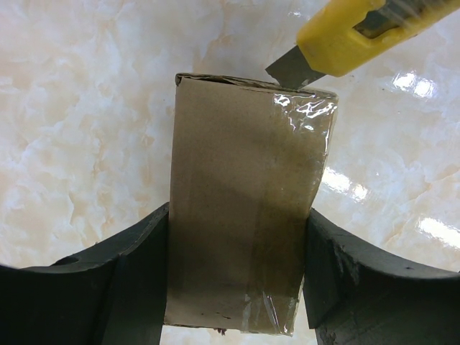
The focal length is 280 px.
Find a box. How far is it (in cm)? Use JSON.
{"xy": [251, 139], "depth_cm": 10.8}
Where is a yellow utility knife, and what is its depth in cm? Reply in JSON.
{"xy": [350, 31], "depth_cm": 7.2}
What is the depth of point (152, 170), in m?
0.22
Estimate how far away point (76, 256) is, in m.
0.08
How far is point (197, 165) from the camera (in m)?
0.11
